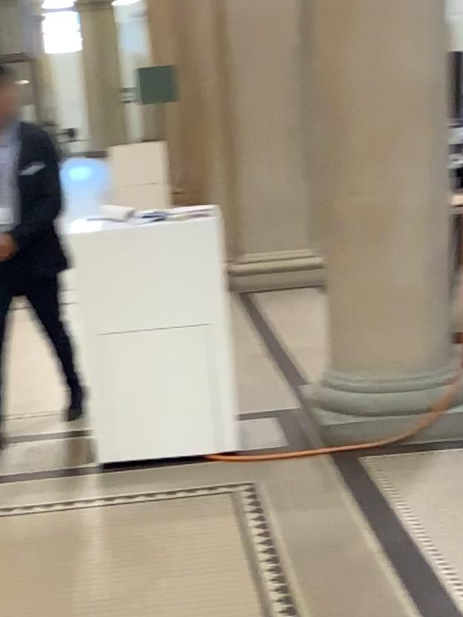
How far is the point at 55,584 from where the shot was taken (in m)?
3.68

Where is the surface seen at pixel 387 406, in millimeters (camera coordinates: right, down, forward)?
(658, 414, 5005)

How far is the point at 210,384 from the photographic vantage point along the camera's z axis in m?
4.86

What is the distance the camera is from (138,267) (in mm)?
4733

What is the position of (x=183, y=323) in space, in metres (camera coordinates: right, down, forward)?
(-0.20, 0.06, 4.77)

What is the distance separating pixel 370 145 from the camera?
15.7 ft

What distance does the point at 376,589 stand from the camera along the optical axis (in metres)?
3.47

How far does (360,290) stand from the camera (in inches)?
194

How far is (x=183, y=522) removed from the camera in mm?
4153

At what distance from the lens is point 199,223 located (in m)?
4.77

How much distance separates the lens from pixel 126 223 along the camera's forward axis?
4746 millimetres
